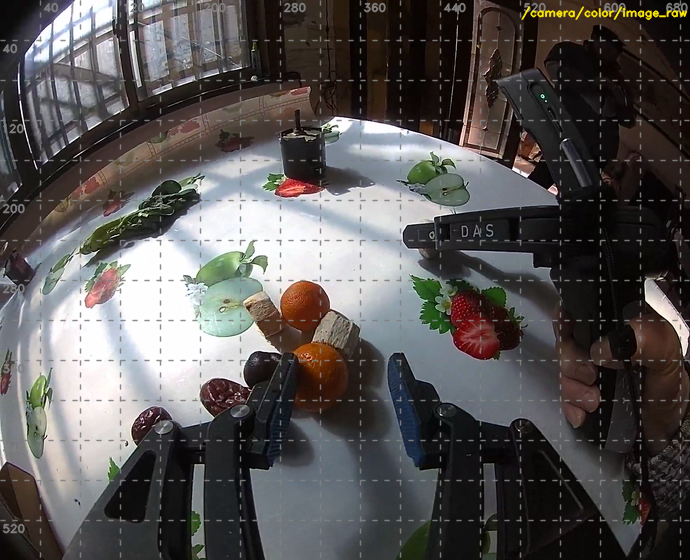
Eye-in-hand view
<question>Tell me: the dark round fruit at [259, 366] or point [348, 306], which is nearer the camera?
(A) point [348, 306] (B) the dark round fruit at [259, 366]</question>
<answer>B</answer>
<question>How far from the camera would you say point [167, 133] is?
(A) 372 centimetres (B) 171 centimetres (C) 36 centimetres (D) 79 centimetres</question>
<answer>C</answer>
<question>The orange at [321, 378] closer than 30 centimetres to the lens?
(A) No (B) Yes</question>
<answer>B</answer>
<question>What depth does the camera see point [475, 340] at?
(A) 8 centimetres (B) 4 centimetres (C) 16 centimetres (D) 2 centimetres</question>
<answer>C</answer>
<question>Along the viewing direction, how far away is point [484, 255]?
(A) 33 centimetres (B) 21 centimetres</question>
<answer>B</answer>
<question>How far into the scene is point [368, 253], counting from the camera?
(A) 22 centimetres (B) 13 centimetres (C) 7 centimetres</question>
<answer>A</answer>
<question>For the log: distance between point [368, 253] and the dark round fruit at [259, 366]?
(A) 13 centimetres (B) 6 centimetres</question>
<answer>A</answer>
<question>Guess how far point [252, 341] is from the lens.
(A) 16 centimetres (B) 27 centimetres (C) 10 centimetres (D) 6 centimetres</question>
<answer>A</answer>
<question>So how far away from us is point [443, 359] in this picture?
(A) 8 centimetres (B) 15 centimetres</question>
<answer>B</answer>
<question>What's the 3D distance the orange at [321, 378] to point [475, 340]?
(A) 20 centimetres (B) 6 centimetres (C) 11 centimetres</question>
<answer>C</answer>
